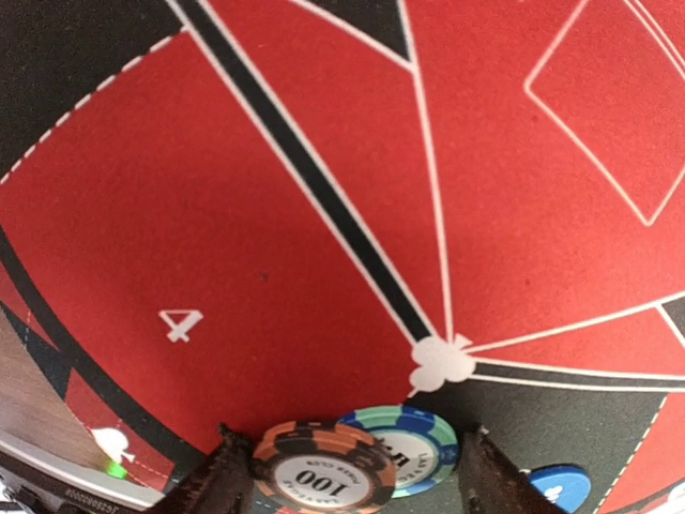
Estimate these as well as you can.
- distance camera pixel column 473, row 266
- Its depth is about 7.0 cm.
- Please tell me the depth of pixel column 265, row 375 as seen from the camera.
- The depth is 8.2 cm.
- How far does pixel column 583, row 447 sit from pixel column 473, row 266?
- Estimated: 8.3 cm.
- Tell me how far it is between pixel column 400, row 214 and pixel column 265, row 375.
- Around 4.9 cm, point to point.
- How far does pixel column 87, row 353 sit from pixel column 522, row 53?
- Roughly 13.1 cm in a straight line.
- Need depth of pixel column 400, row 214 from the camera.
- Roughly 6.6 cm.
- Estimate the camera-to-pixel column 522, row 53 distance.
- Depth: 5.3 cm.
